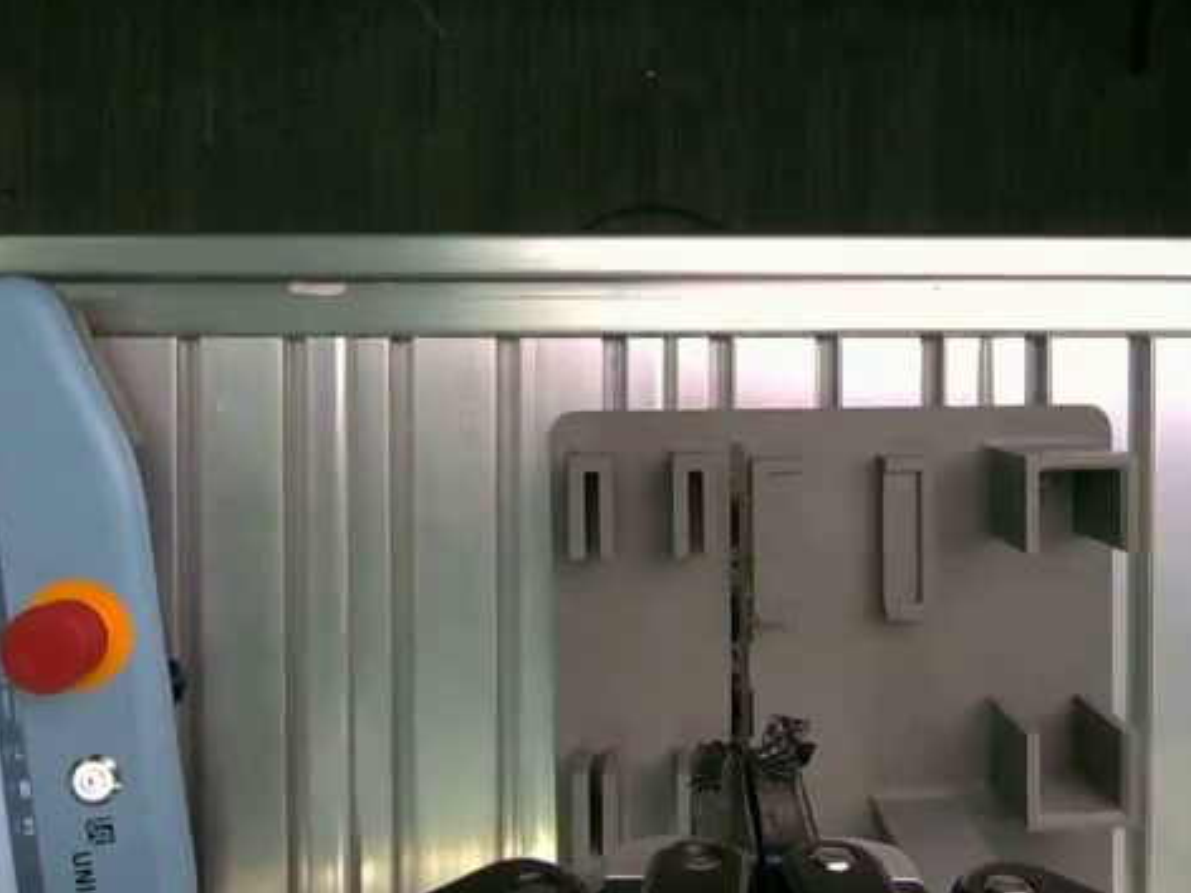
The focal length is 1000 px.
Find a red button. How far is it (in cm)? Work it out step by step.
Location: (56, 642)
Edges: (52, 601), (52, 692)
Size in the image = 692 - 601 = 91 px
True size ≈ 2.9 cm
Depth = focal length × true size / size in the image = 1000 × 2.9 / 91 = 31.9 cm
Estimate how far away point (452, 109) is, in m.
1.184
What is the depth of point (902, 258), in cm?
37.4
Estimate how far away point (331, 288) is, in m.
0.371
